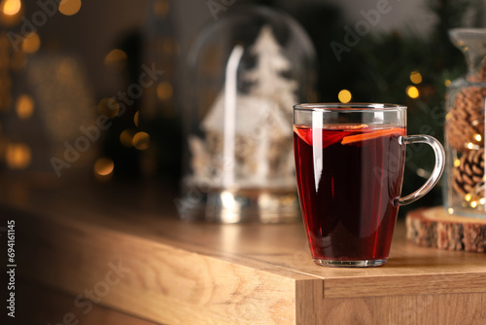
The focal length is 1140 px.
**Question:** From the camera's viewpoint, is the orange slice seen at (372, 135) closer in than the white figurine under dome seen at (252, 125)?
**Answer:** yes

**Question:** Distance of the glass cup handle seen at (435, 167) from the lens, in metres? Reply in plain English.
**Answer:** The estimated depth of the glass cup handle seen at (435, 167) from the camera is 0.844 metres.

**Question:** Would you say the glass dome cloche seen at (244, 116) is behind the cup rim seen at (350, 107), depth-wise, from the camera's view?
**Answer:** yes

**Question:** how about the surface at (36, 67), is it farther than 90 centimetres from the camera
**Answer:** yes

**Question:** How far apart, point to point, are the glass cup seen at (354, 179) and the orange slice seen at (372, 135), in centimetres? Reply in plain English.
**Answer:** The orange slice seen at (372, 135) lies at a distance from the glass cup seen at (354, 179) of about 3.4 centimetres.

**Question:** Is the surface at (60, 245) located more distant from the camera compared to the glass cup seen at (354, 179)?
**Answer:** yes

